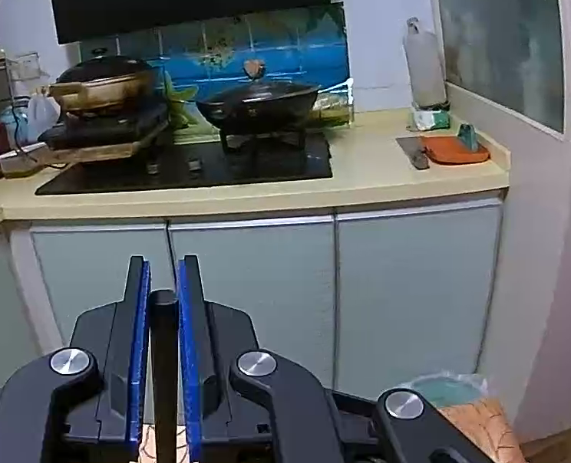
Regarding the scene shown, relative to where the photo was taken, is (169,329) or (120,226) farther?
(120,226)

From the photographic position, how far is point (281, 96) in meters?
1.068

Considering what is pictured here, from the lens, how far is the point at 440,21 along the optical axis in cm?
129.9

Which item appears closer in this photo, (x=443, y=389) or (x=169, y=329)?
(x=169, y=329)

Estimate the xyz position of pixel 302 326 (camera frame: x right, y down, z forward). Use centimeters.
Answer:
(4.5, 22.5, 110.7)

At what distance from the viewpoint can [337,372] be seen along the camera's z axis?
3.825ft

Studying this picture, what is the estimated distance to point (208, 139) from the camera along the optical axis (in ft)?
4.494

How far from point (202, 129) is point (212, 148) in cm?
21.5

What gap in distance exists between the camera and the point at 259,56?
138.1cm

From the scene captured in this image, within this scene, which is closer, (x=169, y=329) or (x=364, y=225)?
(x=169, y=329)

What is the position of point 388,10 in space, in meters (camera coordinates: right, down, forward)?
(0.346, -0.648, 1.313)

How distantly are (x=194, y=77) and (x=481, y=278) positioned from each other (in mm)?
1026

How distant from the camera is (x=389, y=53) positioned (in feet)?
4.493

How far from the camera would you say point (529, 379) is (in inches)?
32.50

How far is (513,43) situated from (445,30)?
1.663 feet

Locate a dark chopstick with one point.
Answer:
(166, 460)

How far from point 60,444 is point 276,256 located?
0.967 m

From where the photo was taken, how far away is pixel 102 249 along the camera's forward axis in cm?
104.8
